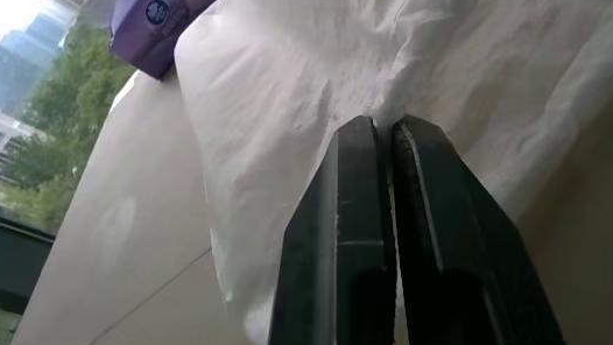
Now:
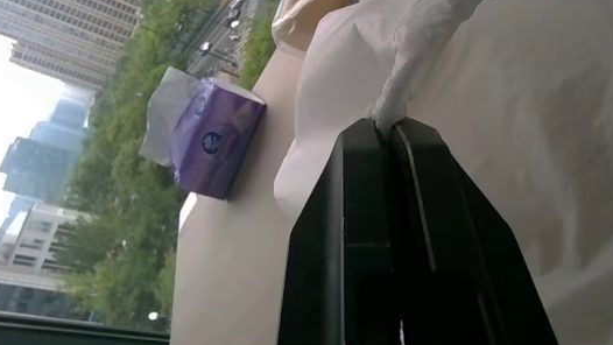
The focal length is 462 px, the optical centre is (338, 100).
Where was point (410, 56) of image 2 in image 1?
moved
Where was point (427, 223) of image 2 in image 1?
on the gripper
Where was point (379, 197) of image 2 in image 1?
on the gripper
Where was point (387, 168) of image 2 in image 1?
on the gripper
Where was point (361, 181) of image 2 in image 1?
on the gripper
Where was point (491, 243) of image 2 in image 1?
on the gripper
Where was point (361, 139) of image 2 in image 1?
on the gripper
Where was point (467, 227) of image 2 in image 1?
on the gripper
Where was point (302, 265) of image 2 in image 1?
on the gripper
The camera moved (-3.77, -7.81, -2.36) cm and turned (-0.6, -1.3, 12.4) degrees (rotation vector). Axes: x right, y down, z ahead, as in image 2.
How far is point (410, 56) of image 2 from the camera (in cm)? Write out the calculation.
Same point in image 1: it moved, so can't triangulate
Depth ≈ 9.0 cm
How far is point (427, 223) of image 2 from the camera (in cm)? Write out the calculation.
Same point in image 1: it moves with the camera, so can't triangulate
Depth ≈ 6.3 cm
